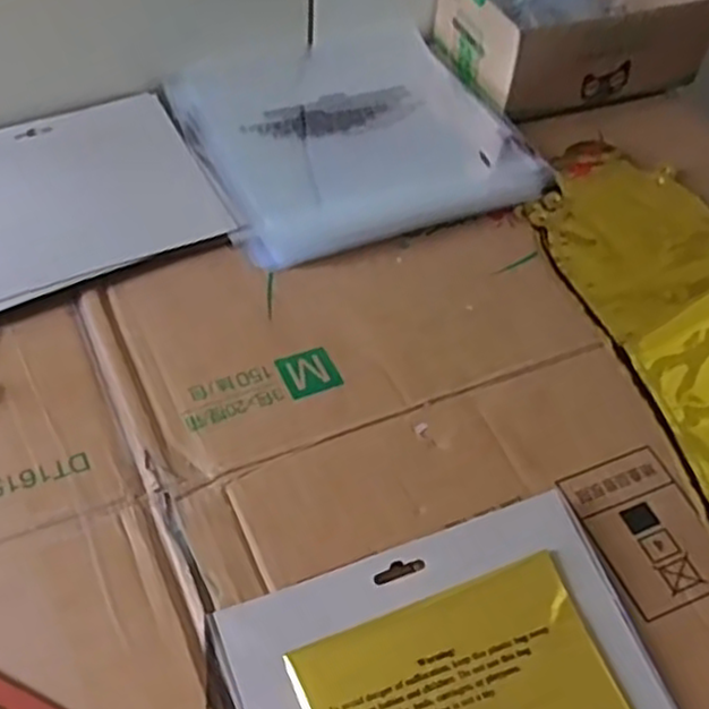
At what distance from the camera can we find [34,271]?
1.723 ft

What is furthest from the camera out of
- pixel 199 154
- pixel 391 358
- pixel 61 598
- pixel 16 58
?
pixel 16 58

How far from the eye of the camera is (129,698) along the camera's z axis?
0.351 m

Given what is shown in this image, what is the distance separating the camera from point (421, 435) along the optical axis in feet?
1.513

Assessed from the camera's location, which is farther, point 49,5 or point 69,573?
point 49,5

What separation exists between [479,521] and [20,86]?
0.592m

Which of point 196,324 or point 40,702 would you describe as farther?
point 196,324

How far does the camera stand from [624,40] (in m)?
0.664

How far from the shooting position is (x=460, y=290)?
544 mm

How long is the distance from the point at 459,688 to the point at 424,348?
0.216 metres

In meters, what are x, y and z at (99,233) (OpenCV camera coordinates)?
(-0.175, -0.077, 0.553)

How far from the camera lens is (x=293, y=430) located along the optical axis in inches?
17.99

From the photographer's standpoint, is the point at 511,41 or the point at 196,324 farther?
the point at 511,41

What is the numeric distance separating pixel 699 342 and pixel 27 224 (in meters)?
0.465

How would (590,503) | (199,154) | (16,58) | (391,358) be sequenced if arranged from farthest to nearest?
(16,58) → (199,154) → (391,358) → (590,503)

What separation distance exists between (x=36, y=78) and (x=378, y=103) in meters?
0.326

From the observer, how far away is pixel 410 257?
562 mm

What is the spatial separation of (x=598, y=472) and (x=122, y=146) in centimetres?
41.0

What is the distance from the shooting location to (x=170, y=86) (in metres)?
0.666

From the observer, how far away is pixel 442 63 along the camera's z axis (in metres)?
0.703

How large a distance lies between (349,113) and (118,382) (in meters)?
0.290

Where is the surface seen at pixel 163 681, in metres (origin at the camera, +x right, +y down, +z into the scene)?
(-0.093, 0.160, 0.359)

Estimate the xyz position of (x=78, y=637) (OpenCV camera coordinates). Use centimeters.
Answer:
(-13.7, 14.2, 36.9)
